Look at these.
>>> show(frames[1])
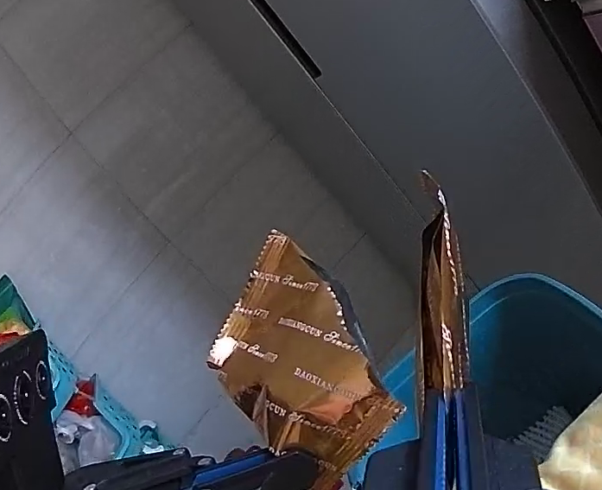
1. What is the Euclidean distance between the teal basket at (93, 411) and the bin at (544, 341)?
1.09 m
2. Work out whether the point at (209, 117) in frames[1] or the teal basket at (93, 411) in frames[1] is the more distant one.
the point at (209, 117) in frames[1]
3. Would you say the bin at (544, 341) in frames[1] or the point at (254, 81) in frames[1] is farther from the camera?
the point at (254, 81) in frames[1]
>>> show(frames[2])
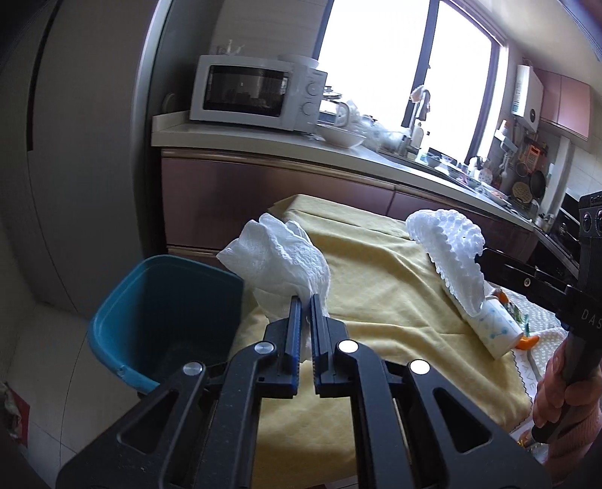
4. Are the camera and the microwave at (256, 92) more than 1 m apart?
no
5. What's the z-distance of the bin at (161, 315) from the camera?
0.33 m
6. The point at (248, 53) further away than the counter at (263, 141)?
yes
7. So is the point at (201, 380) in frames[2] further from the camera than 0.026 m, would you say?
yes
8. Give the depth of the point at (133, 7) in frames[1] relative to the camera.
1.27 m
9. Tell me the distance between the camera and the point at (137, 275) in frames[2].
0.27 m
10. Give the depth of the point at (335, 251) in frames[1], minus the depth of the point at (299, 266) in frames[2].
1.38 m
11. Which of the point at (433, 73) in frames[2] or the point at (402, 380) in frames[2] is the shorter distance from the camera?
the point at (402, 380) in frames[2]
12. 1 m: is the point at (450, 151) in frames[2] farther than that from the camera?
yes
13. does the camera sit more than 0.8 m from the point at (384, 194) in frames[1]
yes
